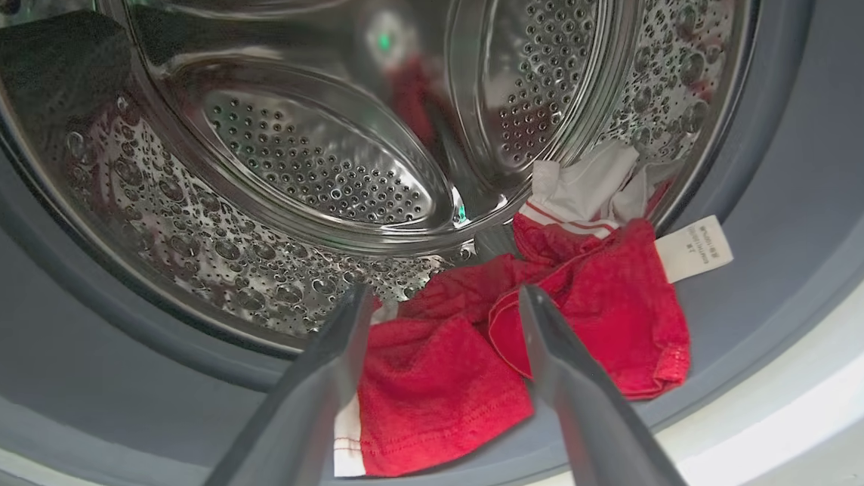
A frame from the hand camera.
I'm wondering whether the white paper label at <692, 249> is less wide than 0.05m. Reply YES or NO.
YES
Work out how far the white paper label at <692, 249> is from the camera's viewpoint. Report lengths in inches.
approximately 7.1in
